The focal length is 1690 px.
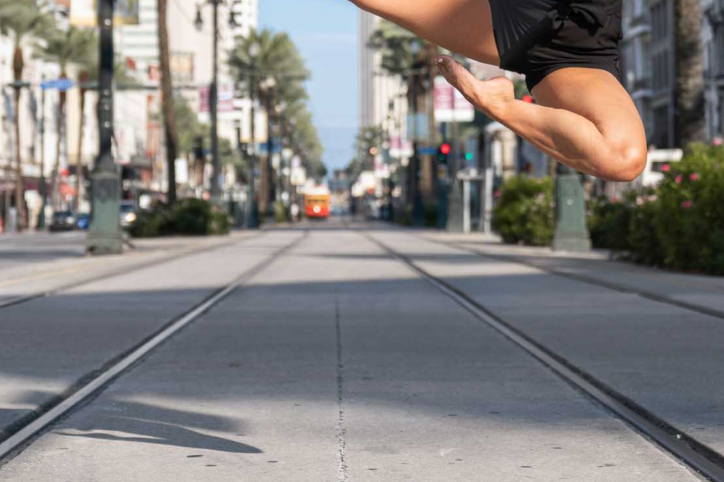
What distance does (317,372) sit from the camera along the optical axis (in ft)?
39.6

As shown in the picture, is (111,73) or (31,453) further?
(111,73)

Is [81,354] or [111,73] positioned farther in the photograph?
[111,73]

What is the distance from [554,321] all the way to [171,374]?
574cm

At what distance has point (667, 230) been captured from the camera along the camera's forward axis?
28.5m

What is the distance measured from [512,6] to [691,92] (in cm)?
2732

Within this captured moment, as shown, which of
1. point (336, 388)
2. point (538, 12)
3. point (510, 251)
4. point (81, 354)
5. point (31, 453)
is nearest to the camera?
point (538, 12)

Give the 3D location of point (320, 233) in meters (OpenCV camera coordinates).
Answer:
(-1.86, -0.35, 76.13)

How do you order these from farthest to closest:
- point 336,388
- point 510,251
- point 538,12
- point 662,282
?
point 510,251 → point 662,282 → point 336,388 → point 538,12

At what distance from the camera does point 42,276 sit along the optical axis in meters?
26.7

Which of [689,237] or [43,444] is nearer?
[43,444]

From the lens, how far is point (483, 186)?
71805mm

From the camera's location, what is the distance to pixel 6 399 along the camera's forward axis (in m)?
10.2

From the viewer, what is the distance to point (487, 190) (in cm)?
6837

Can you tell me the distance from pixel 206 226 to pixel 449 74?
50.8m

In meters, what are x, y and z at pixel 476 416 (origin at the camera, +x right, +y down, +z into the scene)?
(0.64, 0.98, 9.52)

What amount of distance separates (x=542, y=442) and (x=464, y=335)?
21.6 feet

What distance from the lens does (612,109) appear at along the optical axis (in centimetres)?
589

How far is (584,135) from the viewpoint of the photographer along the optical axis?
230 inches

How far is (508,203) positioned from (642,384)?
3965 cm

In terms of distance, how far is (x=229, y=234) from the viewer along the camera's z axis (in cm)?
6189

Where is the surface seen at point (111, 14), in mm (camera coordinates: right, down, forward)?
(-5631, -5073, 37604)

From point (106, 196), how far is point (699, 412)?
93.1 ft
